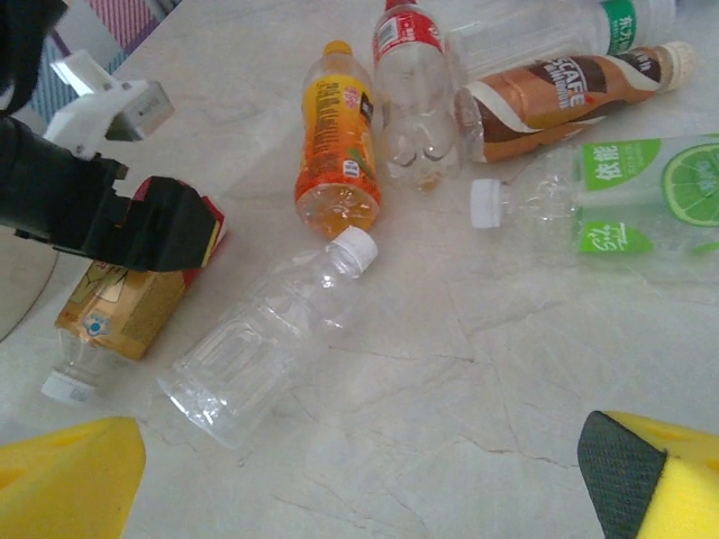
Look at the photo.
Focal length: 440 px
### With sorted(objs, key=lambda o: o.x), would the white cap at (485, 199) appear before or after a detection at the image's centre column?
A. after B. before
A.

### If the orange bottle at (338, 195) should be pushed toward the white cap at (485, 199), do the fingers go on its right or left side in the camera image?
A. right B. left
B.

